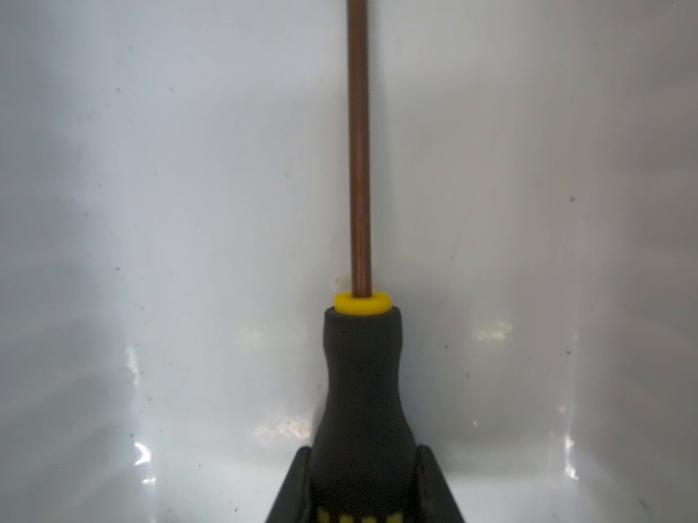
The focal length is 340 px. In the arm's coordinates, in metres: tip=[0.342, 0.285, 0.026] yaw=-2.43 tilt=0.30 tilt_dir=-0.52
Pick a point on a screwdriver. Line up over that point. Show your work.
Screwdriver: pixel (365, 520)
Going straight down, the gripper lands at: (369, 464)
Error right in the picture ~ 0.001 m
Error up in the picture ~ 0.002 m
Picture right, in the arm's axes = (cos(yaw), sin(yaw)) = (cos(-2.43), sin(-2.43)) = (-0.757, -0.653)
Picture up, in the arm's axes = (-sin(yaw), cos(yaw)) = (0.653, -0.757)
Move = error right * picture right + error up * picture up = 0.001 * (-0.757, -0.653) + 0.002 * (0.653, -0.757) = (0.001, -0.002) m
Goal = tip + move = (0.342, 0.285) + (0.001, -0.002) = (0.343, 0.283) m
Length of the move = sqrt(0.001**2 + (-0.002)**2) = 0.002 m
Already lined up (within 0.02 m)? 0.002 < 0.02, so yes
